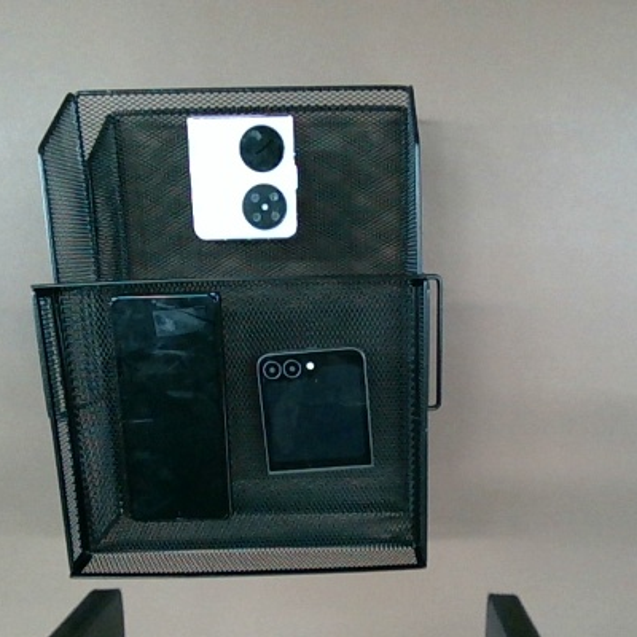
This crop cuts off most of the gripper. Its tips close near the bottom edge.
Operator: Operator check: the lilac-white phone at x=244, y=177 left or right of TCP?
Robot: I'm going with left.
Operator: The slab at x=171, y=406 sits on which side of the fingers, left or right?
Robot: That's left.
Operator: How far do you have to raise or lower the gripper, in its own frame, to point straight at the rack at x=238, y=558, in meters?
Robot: The gripper should go 0.094 meters down.
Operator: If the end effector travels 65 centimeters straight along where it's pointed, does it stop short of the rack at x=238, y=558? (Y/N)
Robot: N
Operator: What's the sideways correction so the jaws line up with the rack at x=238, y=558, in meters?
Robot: Probably 0.067 meters to the left.
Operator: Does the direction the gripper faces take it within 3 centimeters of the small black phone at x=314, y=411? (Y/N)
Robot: Y
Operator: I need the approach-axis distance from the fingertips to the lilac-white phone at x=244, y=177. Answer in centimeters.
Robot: Approximately 29.2 centimeters.
